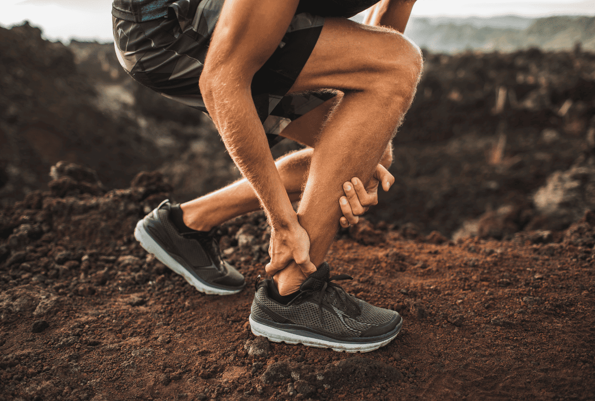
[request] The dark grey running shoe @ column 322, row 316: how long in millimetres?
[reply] 292
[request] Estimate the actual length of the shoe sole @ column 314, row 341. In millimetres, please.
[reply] 273
